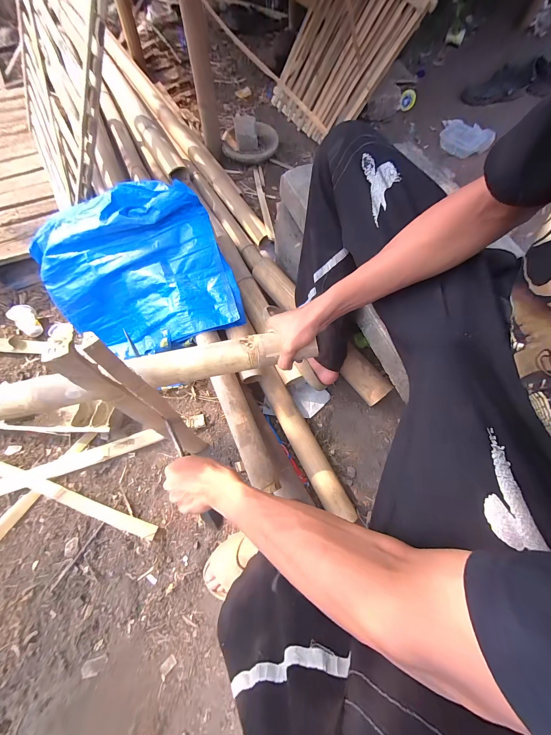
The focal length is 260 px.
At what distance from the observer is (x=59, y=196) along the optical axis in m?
0.884

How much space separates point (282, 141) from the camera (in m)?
1.241

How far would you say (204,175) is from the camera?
1044mm

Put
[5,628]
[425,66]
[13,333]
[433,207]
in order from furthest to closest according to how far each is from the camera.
[425,66] > [13,333] > [5,628] > [433,207]

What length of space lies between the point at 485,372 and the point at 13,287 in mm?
1306

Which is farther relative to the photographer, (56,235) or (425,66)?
(425,66)

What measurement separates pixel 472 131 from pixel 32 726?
90.80 inches

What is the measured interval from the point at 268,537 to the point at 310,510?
0.050 m

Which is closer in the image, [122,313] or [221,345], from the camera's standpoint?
[221,345]

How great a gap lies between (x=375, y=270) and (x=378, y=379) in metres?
0.395

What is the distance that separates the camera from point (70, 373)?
26.8cm

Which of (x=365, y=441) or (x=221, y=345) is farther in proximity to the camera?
(x=365, y=441)

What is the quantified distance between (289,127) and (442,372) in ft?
5.011

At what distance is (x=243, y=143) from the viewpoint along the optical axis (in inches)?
43.48

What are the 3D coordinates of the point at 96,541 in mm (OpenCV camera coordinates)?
(-414, 404, 602)

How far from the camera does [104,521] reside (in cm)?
60.4

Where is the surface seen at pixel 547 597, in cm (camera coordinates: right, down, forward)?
(13.3, 11.3, 12.7)

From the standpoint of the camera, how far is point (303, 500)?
57.9 centimetres

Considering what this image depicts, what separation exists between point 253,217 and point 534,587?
107.6cm

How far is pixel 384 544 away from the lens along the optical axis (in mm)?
217

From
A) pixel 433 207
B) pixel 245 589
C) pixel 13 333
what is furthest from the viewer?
pixel 13 333

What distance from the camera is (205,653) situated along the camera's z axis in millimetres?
548

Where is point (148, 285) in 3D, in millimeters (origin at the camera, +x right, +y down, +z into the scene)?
(-328, -211, 670)
